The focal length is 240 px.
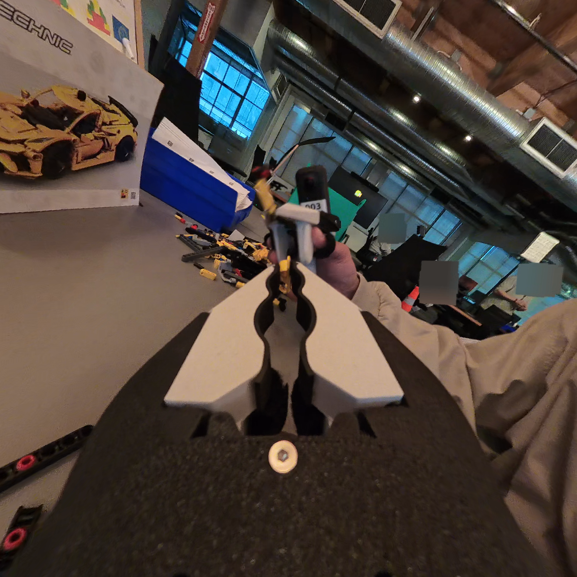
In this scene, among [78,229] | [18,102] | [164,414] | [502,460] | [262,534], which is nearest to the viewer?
[262,534]

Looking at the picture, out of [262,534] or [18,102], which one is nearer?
[262,534]

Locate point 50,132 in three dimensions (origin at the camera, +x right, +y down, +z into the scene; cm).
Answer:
(-24.6, -16.2, 25.0)

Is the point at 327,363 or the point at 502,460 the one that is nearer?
the point at 327,363

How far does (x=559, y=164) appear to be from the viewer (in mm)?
2873

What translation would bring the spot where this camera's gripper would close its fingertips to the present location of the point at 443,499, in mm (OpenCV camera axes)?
(28, 53, -109)

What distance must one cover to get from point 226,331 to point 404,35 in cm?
402.2

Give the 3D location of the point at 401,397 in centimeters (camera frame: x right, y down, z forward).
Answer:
(3.0, 2.9, 6.5)

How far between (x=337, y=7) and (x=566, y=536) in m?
4.10

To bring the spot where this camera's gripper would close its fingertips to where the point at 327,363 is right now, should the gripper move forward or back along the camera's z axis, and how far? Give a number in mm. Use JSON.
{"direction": "back", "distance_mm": 78}

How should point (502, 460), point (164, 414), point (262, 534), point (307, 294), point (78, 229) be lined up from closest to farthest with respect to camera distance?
point (262, 534) < point (164, 414) < point (307, 294) < point (78, 229) < point (502, 460)

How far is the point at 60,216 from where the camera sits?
290mm

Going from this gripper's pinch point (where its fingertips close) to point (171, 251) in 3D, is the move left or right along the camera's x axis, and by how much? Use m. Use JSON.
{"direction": "left", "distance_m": 0.175}

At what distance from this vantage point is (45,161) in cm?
25.8

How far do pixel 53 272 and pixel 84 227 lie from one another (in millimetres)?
108

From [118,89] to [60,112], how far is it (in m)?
0.09

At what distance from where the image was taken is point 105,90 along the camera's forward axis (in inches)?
11.34

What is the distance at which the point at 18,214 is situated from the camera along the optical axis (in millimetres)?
255

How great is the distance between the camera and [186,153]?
0.62 meters

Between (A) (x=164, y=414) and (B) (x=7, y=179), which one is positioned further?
(B) (x=7, y=179)

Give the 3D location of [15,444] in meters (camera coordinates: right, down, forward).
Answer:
(-0.138, 0.079, 0.122)

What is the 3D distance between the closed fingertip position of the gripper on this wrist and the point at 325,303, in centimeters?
5.8

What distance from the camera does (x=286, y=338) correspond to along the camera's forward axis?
339 mm

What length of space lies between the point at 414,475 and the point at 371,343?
0.127ft

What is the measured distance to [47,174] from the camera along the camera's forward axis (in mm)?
267

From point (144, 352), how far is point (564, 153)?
14.971 feet

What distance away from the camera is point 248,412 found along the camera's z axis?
0.238 feet
